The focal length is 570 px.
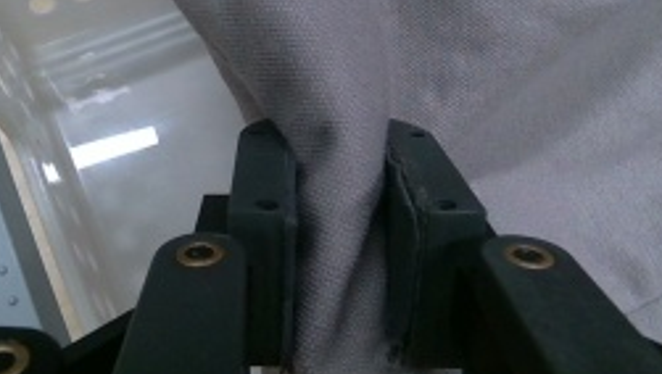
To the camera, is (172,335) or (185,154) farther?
(185,154)

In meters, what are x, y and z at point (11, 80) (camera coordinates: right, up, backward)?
(-0.094, 0.031, -0.160)

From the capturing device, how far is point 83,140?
7.58 inches

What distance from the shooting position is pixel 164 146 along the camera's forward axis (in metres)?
0.198

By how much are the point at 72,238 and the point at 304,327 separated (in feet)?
0.327

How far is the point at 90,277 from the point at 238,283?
11.7cm

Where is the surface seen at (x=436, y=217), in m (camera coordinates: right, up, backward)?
(0.014, -0.004, -0.078)

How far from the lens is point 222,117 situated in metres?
0.206

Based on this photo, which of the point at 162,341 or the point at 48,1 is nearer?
the point at 162,341

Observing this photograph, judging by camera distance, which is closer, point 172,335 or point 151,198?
point 172,335

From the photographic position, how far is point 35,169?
0.152 meters

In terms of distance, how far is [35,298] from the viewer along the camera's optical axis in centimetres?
10.3

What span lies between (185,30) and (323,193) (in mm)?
136

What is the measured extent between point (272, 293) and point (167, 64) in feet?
0.487

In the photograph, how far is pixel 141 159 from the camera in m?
0.195

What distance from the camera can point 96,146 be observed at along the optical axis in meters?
0.193

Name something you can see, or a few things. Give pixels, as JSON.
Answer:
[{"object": "grey garment", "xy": [573, 38]}]

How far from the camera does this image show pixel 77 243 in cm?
16.7
